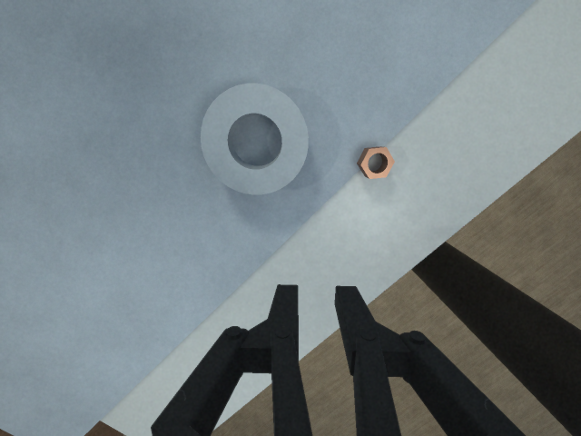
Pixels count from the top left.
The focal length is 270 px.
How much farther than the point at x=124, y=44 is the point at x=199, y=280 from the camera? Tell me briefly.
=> About 1.9 inches further away.
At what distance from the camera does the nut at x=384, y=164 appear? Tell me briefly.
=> Roughly 7.2 inches from the viewpoint.
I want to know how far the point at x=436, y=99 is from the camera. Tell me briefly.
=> About 7.0 inches.
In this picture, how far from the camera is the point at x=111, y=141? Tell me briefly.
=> Depth: 6.9 inches.
